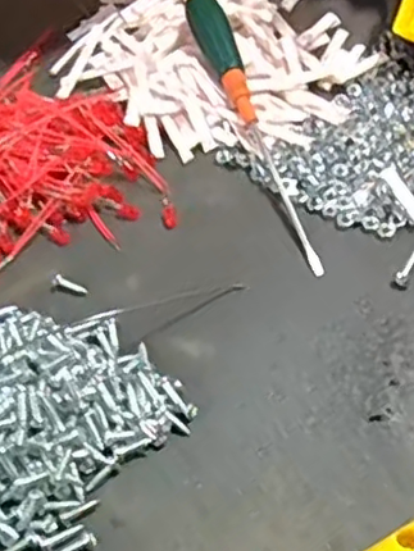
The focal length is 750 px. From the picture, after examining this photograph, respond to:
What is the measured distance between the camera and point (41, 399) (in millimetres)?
252

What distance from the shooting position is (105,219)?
31.6 cm

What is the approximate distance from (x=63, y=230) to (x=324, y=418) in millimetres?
133

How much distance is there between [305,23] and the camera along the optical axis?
1.252 feet

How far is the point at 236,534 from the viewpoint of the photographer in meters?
0.237

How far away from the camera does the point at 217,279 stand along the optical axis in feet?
0.964

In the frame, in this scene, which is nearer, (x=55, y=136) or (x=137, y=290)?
(x=137, y=290)

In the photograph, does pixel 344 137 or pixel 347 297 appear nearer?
pixel 347 297

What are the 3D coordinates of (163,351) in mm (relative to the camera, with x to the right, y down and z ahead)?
(-16, 28, 277)

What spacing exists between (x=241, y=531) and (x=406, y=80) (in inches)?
8.47

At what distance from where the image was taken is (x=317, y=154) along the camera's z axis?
320 millimetres

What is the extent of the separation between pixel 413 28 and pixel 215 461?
206 mm

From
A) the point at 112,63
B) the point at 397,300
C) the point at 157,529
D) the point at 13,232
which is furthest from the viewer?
the point at 112,63

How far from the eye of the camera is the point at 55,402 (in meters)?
0.252

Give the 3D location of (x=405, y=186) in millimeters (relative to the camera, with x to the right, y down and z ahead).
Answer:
(81, -36, 302)

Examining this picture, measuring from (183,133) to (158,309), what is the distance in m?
0.090

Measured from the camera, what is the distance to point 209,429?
25.8 cm

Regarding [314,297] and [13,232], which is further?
[13,232]

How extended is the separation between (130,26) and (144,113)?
0.062m

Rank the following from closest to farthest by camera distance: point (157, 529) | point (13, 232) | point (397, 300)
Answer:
point (157, 529) → point (397, 300) → point (13, 232)

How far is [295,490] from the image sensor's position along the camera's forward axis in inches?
9.59

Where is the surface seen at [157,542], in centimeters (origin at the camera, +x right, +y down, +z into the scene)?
(-1.6, 8.5, 23.8)

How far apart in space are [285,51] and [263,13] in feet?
0.104
